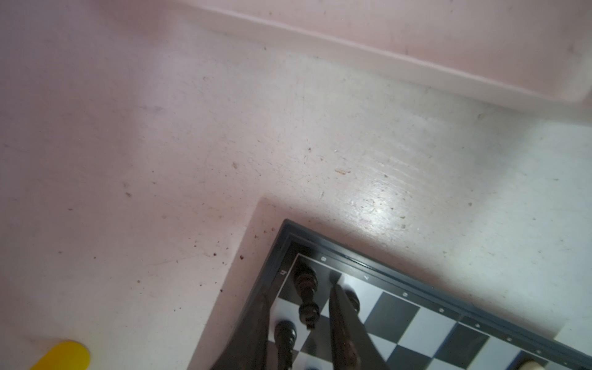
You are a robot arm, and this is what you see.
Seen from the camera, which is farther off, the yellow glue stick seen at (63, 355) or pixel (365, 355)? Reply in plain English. That would be the yellow glue stick seen at (63, 355).
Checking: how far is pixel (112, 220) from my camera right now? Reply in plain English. Somewhere near 12.2 centimeters.
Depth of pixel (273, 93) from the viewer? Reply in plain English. About 11.2 centimeters.
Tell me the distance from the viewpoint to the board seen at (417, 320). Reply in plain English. It's about 12.6 centimeters away.
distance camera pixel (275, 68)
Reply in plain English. Roughly 10.9 centimeters from the viewpoint.
